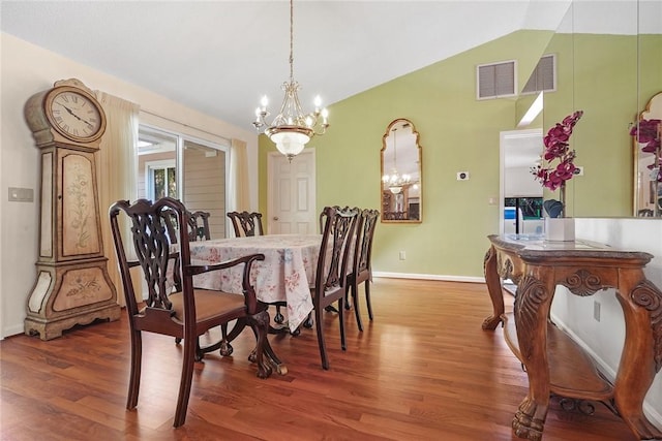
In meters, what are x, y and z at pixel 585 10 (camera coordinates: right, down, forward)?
(1.80, -1.48, 2.26)

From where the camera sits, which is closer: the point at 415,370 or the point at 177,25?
the point at 415,370

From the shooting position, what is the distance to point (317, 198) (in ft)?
16.9

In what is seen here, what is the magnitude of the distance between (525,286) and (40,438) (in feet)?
6.88

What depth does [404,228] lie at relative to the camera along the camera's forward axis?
4668 millimetres

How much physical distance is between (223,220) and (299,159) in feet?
5.17

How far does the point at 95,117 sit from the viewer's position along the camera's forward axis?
2.79 m

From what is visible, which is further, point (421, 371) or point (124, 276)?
point (421, 371)

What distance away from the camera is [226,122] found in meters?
4.77

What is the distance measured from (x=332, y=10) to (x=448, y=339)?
10.3 ft

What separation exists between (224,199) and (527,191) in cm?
590

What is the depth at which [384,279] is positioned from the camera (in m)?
4.60

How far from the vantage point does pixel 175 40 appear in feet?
9.77

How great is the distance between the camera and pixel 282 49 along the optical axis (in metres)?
3.51

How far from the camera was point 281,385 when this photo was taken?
1.72 m

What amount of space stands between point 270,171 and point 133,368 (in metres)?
4.24

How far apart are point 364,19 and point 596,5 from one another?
1.98m

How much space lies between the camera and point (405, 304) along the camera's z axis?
131 inches

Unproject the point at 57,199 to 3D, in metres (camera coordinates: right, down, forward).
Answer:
(-2.15, -0.16, 2.50)

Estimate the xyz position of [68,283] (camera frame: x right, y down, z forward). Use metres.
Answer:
(-2.09, 0.50, 2.55)

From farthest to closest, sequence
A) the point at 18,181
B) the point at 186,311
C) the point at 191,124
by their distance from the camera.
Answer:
the point at 191,124
the point at 18,181
the point at 186,311

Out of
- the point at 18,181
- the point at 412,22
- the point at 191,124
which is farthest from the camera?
the point at 191,124

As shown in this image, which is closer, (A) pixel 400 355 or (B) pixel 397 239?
(A) pixel 400 355
